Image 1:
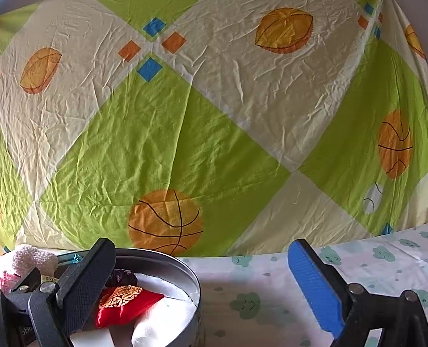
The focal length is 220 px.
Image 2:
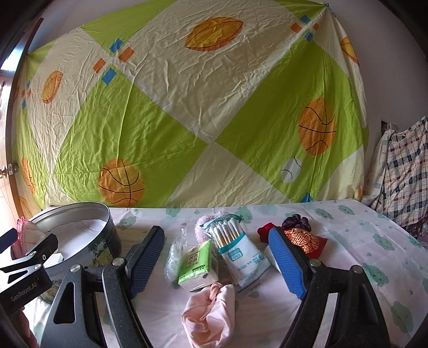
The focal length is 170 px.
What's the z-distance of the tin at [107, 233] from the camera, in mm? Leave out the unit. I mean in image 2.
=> 215
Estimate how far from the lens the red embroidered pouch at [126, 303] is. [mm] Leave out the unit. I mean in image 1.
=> 198
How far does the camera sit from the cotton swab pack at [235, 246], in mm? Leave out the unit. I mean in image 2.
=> 215
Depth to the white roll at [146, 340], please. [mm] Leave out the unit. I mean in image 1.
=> 166
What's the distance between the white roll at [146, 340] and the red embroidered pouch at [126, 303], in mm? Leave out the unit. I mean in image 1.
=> 49
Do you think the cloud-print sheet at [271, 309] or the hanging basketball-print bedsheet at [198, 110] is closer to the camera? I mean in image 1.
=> cloud-print sheet
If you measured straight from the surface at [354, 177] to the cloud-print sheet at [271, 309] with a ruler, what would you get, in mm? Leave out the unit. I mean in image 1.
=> 335
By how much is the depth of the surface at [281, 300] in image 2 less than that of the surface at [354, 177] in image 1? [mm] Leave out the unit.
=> 264
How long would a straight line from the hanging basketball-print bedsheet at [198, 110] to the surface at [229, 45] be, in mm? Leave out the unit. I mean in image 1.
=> 144
